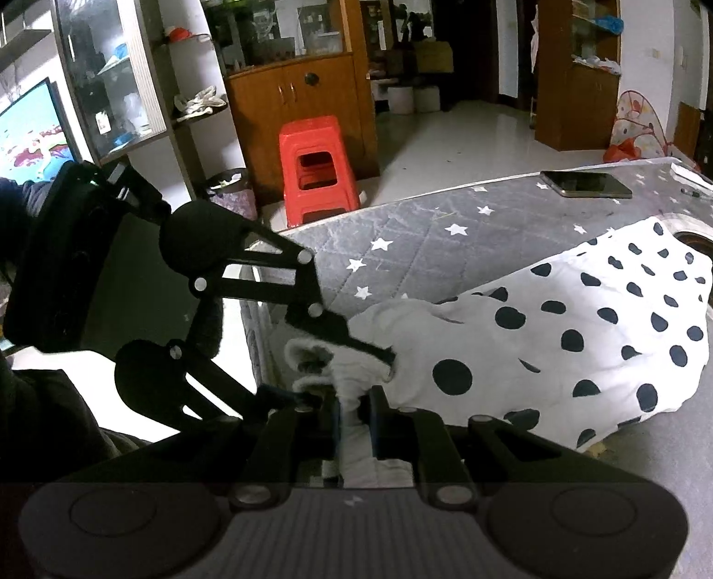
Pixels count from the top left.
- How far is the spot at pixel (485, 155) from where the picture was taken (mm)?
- 2305 mm
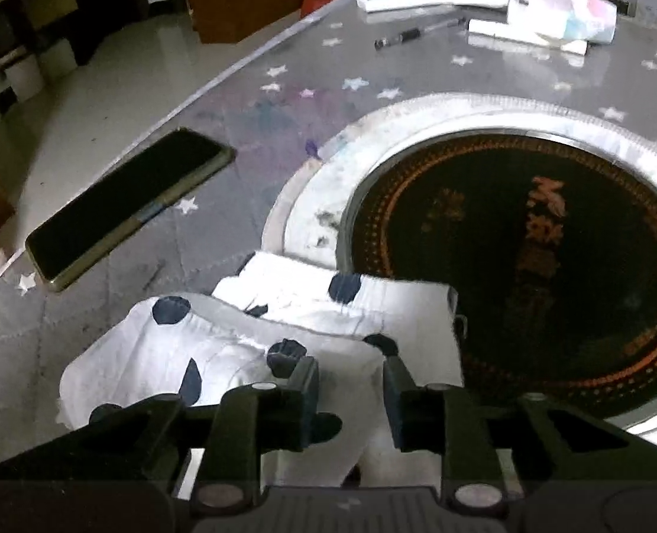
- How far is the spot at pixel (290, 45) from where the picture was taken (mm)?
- 475 mm
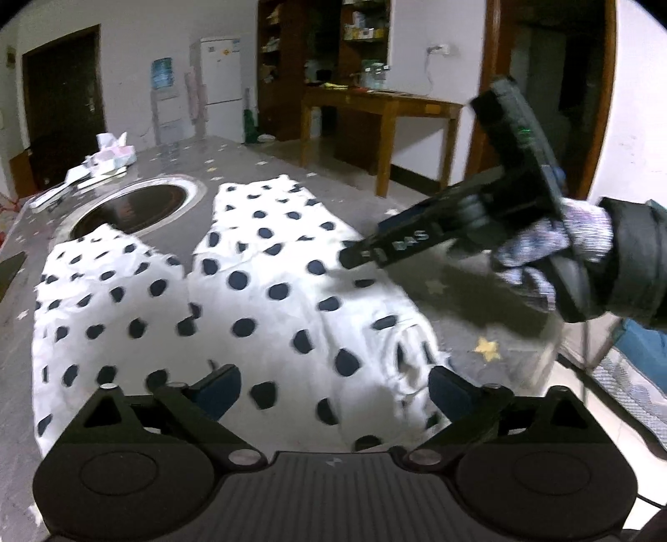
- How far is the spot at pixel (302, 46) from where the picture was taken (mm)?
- 2879 mm
